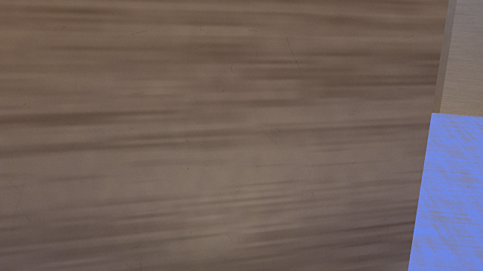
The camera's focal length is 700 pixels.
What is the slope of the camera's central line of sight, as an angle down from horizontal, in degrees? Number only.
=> 15
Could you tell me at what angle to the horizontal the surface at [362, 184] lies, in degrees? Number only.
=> 90
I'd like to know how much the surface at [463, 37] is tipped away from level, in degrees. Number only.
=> 90
